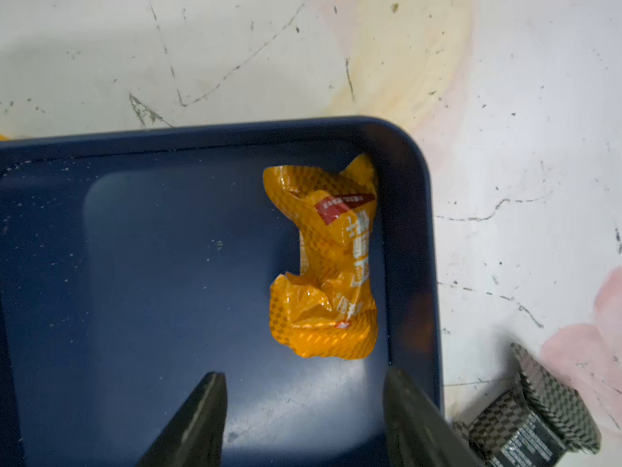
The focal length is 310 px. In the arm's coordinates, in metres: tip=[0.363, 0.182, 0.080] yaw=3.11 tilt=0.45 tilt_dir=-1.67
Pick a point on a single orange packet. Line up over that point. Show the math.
Single orange packet: pixel (323, 265)
Where the gripper would land: (300, 337)
Error right in the image ≈ 0.011 m
Error up in the image ≈ 0.026 m
Image right, in the arm's axes = (cos(yaw), sin(yaw)) = (cos(3.11), sin(3.11)) = (-1.000, 0.032)
Image up, in the arm's axes = (-sin(yaw), cos(yaw)) = (-0.032, -1.000)
Move = error right · image right + error up · image up = 0.011 · (-1.000, 0.032) + 0.026 · (-0.032, -1.000) = (-0.012, -0.026) m
New position = tip + move = (0.363, 0.182) + (-0.012, -0.026) = (0.351, 0.156) m
Distance to move = √((-0.012)² + (-0.026)²) = 0.029 m
Lined up already (within 0.02 m)? 0.029 ≥ 0.02, so no
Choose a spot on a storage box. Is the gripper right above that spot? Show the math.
Storage box: pixel (126, 275)
Where the gripper would land: (300, 337)
Error right in the image ≈ -0.083 m
Error up in the image ≈ 0.020 m
Image right, in the arm's axes = (cos(yaw), sin(yaw)) = (cos(3.11), sin(3.11)) = (-1.000, 0.032)
Image up, in the arm's axes = (-sin(yaw), cos(yaw)) = (-0.032, -1.000)
Move = error right · image right + error up · image up = -0.083 · (-1.000, 0.032) + 0.020 · (-0.032, -1.000) = (0.082, -0.023) m
New position = tip + move = (0.363, 0.182) + (0.082, -0.023) = (0.445, 0.159) m
Distance to move = √(0.082² + (-0.023)²) = 0.085 m
Lined up (within 0.02 m)? 0.085 ≥ 0.02, so no
